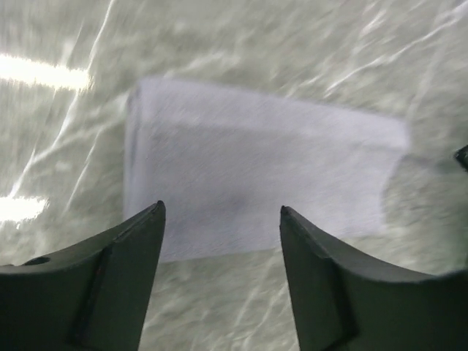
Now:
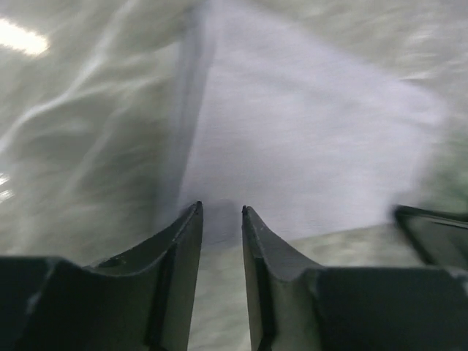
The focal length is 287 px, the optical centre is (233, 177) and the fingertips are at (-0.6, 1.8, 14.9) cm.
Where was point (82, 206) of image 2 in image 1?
[78, 220]
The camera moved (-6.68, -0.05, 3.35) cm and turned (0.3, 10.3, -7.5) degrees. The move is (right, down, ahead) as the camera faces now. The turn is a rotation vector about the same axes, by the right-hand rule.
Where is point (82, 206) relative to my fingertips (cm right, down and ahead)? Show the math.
Same point in image 1: (78, 220)
Lens distortion: small
Without the rotation = (78, 220) rotated by (-0.3, -10.3, 7.5) degrees = (-2, 200)
Parallax in x = -2 − 82 = -84 px
Pixels from centre = -2 − 233 = -235 px
Depth = (focal length × move right − pixels from centre × move ahead) / parallax = (287 × (-6.68) − (-235) × 3.35) / (-84) = (-1917.16 − (-787.25)) / (-84) = -1129.91 / (-84) = 13.5 cm
Right of the camera = (x − centre x) × depth / focal length = (82 − 233) × 13.5 / 287 = -7.1 cm
Down from the camera = (y − centre y) × depth / focal length = (206 − 177) × 13.5 / 287 = 1.4 cm
Offset = (right, down, depth) − fingertips = (-7.1, 1.4, 13.5) − (-0.6, 1.8, 14.9) = (-6.5, -0.4, -1.4) cm
Between the fingers? no
